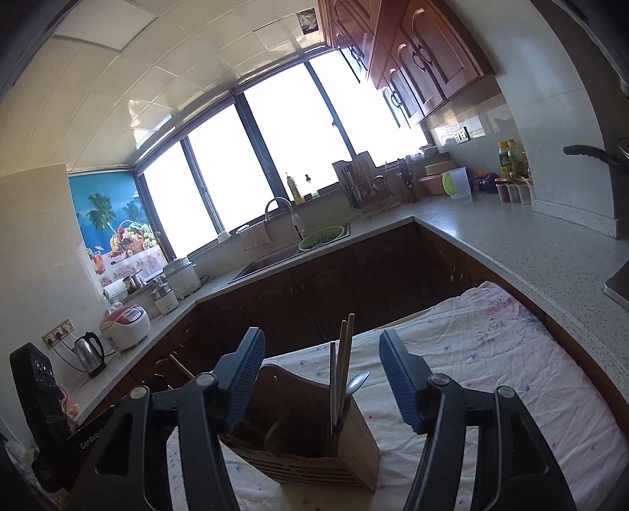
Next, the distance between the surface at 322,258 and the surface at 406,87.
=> 108 centimetres
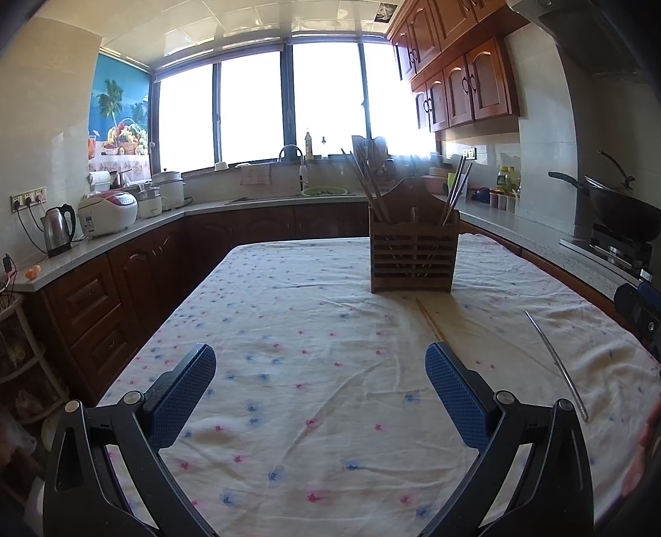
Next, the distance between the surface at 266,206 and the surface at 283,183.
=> 55 centimetres
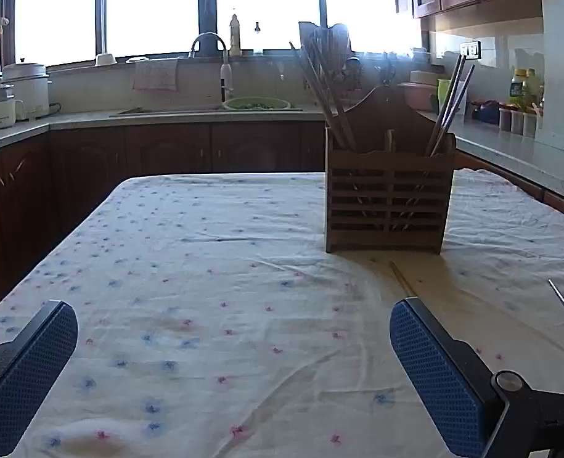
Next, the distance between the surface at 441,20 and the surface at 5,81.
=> 233 centimetres
